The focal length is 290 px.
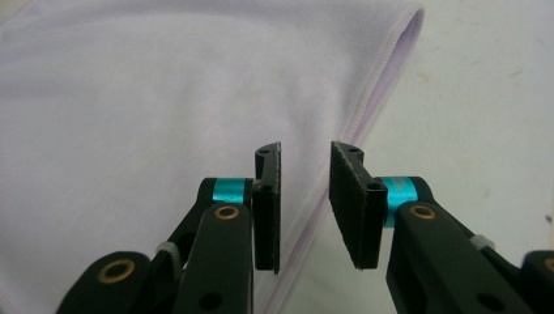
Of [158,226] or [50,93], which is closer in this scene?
[158,226]

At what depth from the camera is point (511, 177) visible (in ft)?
0.448

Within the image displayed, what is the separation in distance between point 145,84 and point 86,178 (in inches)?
3.21

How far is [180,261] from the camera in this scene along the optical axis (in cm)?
6.6

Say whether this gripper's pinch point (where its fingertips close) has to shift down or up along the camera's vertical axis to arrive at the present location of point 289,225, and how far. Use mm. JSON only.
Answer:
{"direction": "down", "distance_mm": 25}

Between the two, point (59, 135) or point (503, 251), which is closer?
point (503, 251)

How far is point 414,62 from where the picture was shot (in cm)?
19.1

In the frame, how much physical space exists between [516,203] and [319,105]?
0.361ft

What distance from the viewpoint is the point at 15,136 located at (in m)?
0.194

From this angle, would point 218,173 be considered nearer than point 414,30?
Yes

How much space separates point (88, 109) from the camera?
20.1 centimetres

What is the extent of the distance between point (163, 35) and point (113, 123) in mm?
101

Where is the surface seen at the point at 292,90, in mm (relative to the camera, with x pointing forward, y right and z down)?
(188, 10, -43)

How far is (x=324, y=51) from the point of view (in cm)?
20.8

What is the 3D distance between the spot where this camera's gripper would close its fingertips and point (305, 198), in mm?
31

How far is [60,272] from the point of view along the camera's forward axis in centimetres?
13.4

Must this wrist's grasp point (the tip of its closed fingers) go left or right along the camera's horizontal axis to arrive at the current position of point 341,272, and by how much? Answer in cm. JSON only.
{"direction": "right", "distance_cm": 1.9}

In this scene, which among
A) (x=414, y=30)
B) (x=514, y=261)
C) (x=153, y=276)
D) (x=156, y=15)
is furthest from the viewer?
(x=156, y=15)

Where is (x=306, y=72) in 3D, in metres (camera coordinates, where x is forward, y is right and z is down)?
(0.197, 0.021, -0.058)

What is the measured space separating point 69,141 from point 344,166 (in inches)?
7.24

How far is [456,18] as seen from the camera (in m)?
0.214

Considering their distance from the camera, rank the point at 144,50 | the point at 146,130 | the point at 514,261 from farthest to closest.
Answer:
the point at 144,50 > the point at 146,130 > the point at 514,261

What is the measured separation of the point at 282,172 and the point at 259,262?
2.95 inches

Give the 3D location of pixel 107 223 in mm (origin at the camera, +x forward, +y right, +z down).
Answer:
(147, -88, 34)

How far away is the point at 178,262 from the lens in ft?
0.211

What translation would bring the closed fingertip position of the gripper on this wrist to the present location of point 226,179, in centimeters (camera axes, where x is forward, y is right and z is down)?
(-2.8, -2.4, 0.0)

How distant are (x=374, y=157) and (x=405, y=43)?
0.346 feet
